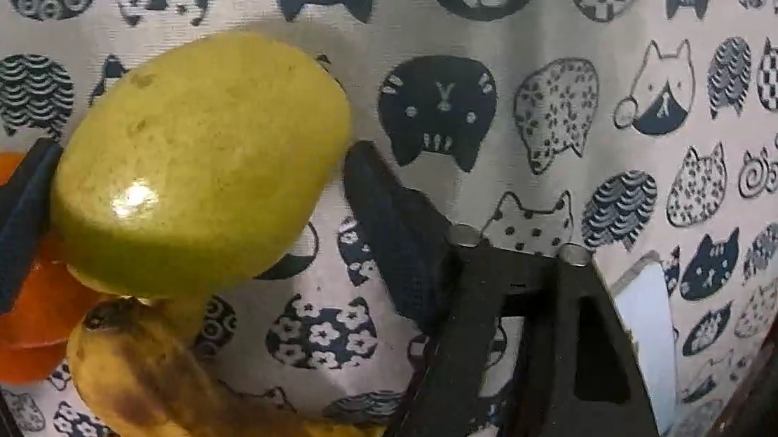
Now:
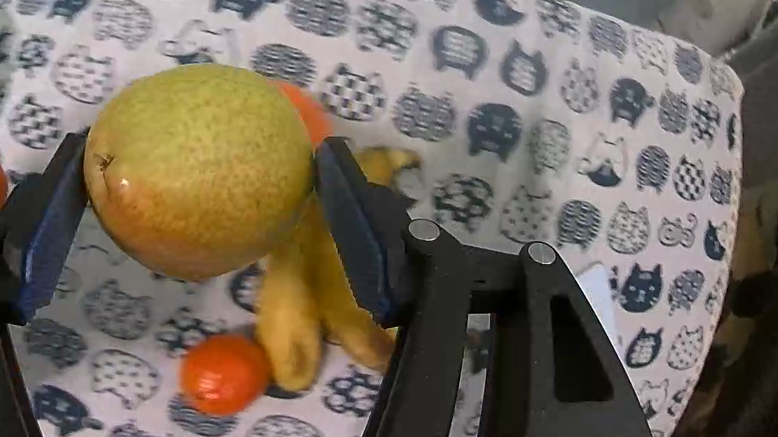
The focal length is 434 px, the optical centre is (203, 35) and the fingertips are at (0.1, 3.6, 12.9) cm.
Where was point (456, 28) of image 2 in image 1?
out of view
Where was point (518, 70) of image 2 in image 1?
out of view
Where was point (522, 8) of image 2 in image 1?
out of view
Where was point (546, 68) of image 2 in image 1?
out of view
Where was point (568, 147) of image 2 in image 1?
[593, 92]
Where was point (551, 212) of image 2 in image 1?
[578, 209]
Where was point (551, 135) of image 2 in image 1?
[562, 86]
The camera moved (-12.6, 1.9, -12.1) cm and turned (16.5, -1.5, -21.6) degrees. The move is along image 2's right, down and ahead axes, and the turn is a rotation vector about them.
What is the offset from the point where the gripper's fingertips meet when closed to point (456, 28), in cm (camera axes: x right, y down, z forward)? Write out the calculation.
Same point in image 1: out of view, so can't triangulate
Depth by eye ≈ 24.4 cm
Right of the camera ≈ 16.3 cm
Down from the camera ≈ -0.5 cm
Offset = (right, down, depth) − fingertips = (16.3, -0.5, 24.4) − (0.1, 3.6, 12.9) = (16.2, -4.1, 11.5) cm
Between the fingers? no
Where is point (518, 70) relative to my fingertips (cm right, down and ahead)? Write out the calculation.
Same point in image 1: out of view, so can't triangulate
Depth by eye ≈ 22.2 cm
Right of the camera ≈ 20.1 cm
Down from the camera ≈ 2.2 cm
Offset = (right, down, depth) − fingertips = (20.1, 2.2, 22.2) − (0.1, 3.6, 12.9) = (20.0, -1.4, 9.3) cm
Between the fingers? no
